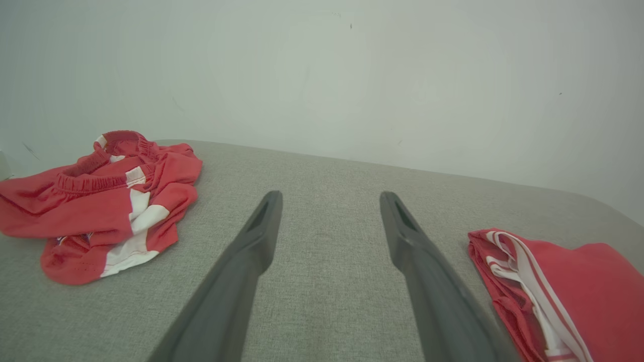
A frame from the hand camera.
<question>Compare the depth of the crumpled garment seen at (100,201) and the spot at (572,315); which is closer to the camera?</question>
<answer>Should be the spot at (572,315).</answer>
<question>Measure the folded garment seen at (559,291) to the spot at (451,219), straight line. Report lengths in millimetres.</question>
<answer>About 134mm.</answer>
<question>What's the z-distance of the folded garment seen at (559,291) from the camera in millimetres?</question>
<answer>That's 217mm.</answer>
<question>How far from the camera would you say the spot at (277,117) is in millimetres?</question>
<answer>Looks like 614mm.</answer>
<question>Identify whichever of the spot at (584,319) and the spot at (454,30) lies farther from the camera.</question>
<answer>The spot at (454,30) sits farther back.</answer>
